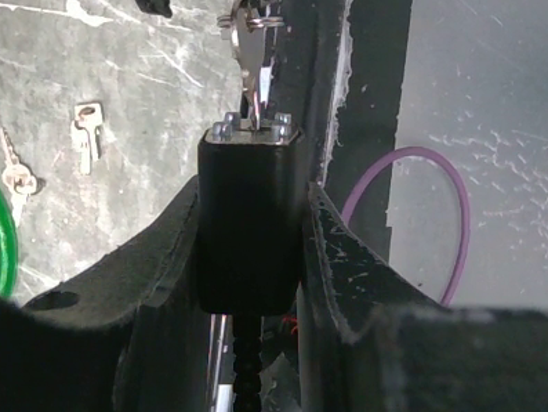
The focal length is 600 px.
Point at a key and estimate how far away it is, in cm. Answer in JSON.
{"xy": [87, 112], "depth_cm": 43.4}
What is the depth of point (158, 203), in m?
0.45
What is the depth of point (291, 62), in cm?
46.6
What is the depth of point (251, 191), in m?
0.10
